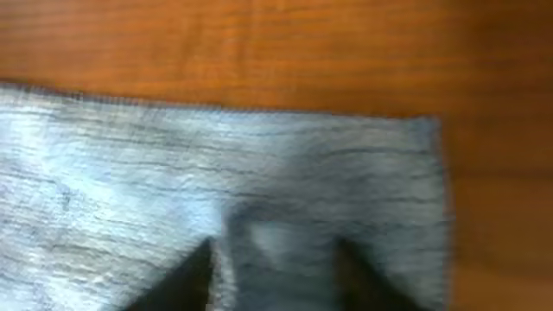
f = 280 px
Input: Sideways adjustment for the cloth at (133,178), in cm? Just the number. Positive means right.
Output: -5.7
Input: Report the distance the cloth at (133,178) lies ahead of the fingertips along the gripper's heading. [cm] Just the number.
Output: 2.8
